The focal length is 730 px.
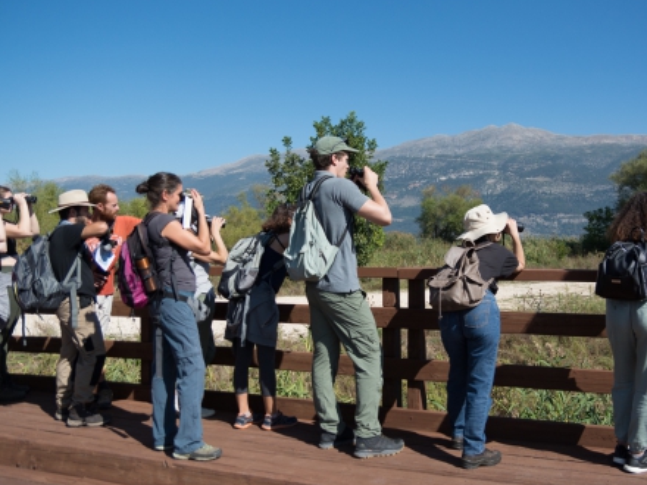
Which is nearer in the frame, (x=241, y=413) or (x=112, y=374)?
(x=241, y=413)

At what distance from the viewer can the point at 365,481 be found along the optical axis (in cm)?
394

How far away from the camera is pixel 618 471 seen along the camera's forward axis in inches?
157

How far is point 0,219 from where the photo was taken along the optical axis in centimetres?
532

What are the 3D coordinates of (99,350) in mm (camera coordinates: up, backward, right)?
(-778, -5344, -1609)

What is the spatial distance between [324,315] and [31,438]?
2204 mm

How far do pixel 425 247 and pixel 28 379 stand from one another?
27.9m

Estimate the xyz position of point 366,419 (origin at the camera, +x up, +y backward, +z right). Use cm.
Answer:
(-107, -438, 26)

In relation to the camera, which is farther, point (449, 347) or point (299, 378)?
point (299, 378)

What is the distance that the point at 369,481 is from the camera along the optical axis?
394cm

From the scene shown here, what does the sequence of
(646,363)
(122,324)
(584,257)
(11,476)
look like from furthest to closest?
1. (584,257)
2. (122,324)
3. (11,476)
4. (646,363)

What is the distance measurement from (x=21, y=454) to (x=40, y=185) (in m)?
47.9

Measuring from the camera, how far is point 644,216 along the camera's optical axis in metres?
3.86

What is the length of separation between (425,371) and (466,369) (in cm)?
53

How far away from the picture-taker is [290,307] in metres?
5.38

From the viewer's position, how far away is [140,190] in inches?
185

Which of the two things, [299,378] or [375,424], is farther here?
[299,378]

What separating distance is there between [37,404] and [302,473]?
301 cm

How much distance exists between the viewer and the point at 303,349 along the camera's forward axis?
10666mm

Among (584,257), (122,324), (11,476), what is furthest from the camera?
(584,257)

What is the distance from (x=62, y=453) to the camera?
15.7 feet

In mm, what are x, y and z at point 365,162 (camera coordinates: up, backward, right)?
(2784, -25388, 1462)

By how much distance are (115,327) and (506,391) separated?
884 centimetres
